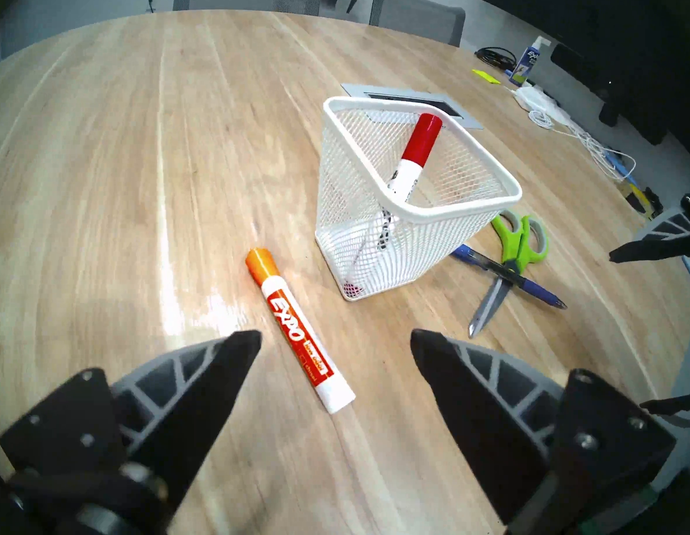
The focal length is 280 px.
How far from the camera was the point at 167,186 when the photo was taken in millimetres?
228

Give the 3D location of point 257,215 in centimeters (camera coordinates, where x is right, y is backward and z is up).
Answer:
(-7.4, -23.6, 4.4)

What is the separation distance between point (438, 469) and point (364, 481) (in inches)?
1.90

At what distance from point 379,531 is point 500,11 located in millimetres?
1636

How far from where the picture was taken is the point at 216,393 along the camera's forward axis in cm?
8.3

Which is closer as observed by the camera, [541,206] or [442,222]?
[442,222]

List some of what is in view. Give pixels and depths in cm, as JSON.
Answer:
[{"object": "whole orange marker", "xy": [298, 333], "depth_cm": 17.1}]

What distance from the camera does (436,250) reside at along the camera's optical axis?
0.18 m

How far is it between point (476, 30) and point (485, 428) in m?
1.64

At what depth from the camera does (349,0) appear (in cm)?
175.0

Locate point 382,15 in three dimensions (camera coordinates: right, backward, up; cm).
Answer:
(12.9, -82.8, 85.1)

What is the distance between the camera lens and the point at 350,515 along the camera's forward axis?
0.14 meters

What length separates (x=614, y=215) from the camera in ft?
1.54

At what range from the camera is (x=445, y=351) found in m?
0.10

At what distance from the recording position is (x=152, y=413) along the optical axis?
0.06m

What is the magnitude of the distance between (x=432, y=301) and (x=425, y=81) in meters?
0.55

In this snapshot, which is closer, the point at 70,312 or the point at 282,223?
the point at 70,312

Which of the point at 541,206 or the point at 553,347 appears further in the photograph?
the point at 541,206
